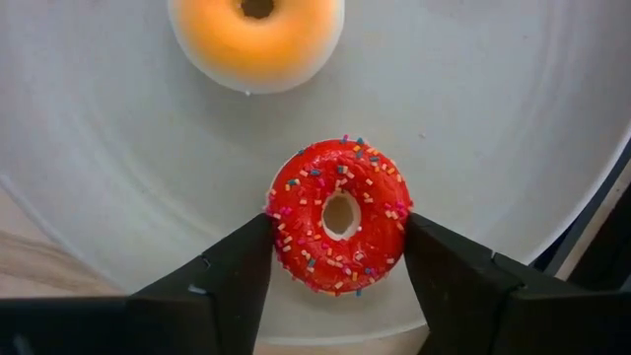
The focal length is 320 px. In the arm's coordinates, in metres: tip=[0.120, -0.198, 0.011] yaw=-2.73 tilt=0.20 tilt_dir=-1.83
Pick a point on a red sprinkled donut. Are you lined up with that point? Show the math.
Red sprinkled donut: at (339, 219)
Where the gripper would land: (345, 229)
Error right in the image ≈ -0.002 m
Error up in the image ≈ 0.004 m
Image right, in the arm's axes = (cos(yaw), sin(yaw)) = (cos(-2.73), sin(-2.73)) = (-0.916, -0.400)
Image up, in the arm's axes = (-sin(yaw), cos(yaw)) = (0.400, -0.916)
Move = error right * image right + error up * image up = -0.002 * (-0.916, -0.400) + 0.004 * (0.400, -0.916) = (0.003, -0.003) m
Target = tip + move = (0.120, -0.198) + (0.003, -0.003) = (0.123, -0.201) m
Length of the move = sqrt(0.003^2 + (-0.003)^2) = 0.004 m
Lined up (within 0.02 m)? 0.004 < 0.02, so yes
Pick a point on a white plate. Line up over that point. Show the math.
White plate: at (513, 128)
Where the gripper would land: (345, 229)
Error right in the image ≈ 0.062 m
Error up in the image ≈ 0.034 m
Image right, in the arm's axes = (cos(yaw), sin(yaw)) = (cos(-2.73), sin(-2.73)) = (-0.916, -0.400)
Image up, in the arm's axes = (-sin(yaw), cos(yaw)) = (0.400, -0.916)
Move = error right * image right + error up * image up = 0.062 * (-0.916, -0.400) + 0.034 * (0.400, -0.916) = (-0.043, -0.056) m
Target = tip + move = (0.120, -0.198) + (-0.043, -0.056) = (0.077, -0.254) m
Length of the move = sqrt((-0.043)^2 + (-0.056)^2) = 0.071 m
Already lined up (within 0.02 m)? 0.071 >= 0.02, so no
